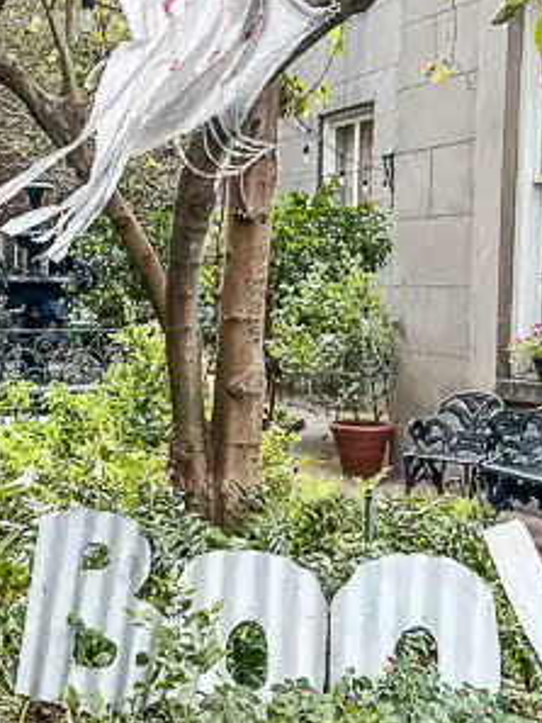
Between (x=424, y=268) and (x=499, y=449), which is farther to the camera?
(x=424, y=268)

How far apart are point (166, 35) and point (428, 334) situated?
18.2ft

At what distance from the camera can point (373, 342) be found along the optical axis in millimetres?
8849

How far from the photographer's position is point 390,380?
916cm

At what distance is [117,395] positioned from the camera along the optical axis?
652 centimetres

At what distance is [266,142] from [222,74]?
988mm

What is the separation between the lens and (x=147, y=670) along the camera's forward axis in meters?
3.24

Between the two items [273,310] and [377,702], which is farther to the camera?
[273,310]

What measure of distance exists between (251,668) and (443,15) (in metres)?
6.32

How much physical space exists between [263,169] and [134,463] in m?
1.69

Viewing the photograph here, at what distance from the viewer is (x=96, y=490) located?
16.3 feet

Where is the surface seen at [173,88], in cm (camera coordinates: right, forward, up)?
(-31, 324, 86)

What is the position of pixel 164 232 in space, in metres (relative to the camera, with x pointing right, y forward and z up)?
(-1.08, 10.38, 1.30)

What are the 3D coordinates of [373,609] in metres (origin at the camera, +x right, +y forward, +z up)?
(0.31, 3.21, -0.76)

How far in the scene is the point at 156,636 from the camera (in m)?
3.05

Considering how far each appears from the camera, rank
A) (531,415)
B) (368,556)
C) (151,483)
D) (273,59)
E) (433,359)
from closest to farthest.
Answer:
(273,59)
(368,556)
(151,483)
(531,415)
(433,359)

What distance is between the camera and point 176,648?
3.04 m

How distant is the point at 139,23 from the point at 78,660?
6.78 ft

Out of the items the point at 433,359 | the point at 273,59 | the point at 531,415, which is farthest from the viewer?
the point at 433,359

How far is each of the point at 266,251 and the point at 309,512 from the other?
122 centimetres

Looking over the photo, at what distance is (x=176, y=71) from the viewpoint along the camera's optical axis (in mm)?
3242

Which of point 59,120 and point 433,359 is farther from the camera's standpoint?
point 433,359

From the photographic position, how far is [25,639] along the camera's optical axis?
131 inches
